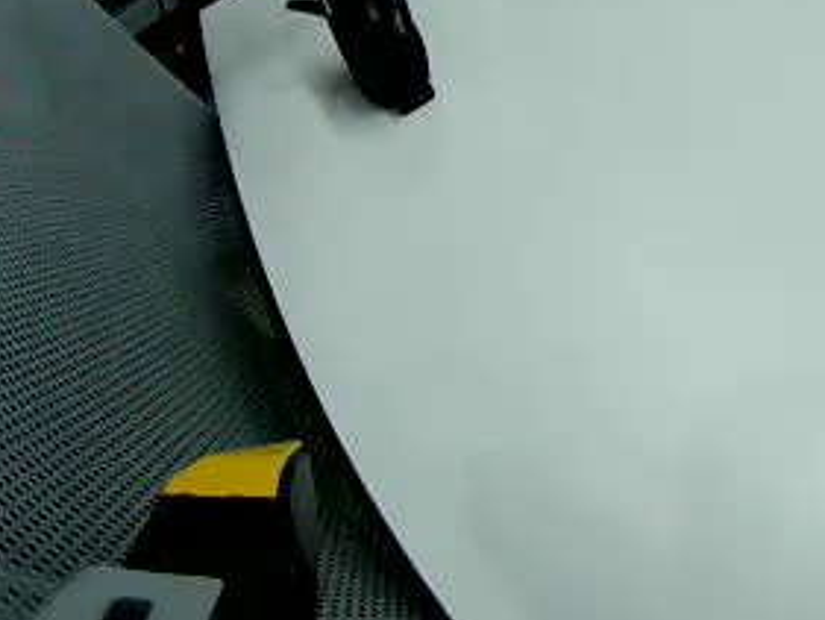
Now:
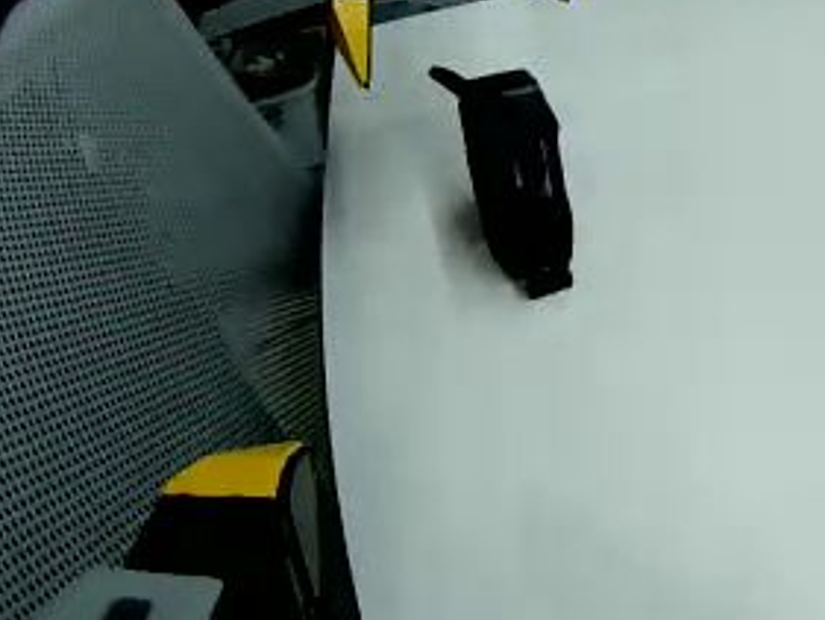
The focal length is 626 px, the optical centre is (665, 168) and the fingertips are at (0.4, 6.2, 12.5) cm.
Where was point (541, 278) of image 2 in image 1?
[408, 100]
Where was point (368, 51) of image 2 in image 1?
out of view
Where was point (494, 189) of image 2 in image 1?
[355, 32]
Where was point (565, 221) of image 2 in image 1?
[419, 49]
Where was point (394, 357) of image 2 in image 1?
[295, 190]
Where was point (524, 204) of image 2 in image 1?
[383, 43]
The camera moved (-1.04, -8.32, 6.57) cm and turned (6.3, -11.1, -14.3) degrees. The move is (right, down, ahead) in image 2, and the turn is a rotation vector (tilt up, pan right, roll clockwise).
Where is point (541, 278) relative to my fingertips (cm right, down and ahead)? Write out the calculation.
Match in image 1: (408, 100)
Lens distortion: too large to triangulate
Depth ≈ 29.9 cm
Right of the camera ≈ -6.1 cm
Down from the camera ≈ 5.4 cm
From the fingertips = (right, down, depth) - fingertips = (-6.1, 5.4, 29.9) - (0.4, 6.2, 12.5) = (-6.5, -0.8, 17.4) cm
Between the fingers? no
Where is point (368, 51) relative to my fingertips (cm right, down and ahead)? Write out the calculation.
Match in image 1: out of view, so can't triangulate
Depth ≈ 30.2 cm
Right of the camera ≈ -15.8 cm
Down from the camera ≈ -6.2 cm
From the fingertips = (right, down, depth) - fingertips = (-15.8, -6.2, 30.2) - (0.4, 6.2, 12.5) = (-16.2, -12.4, 17.7) cm
Between the fingers? no
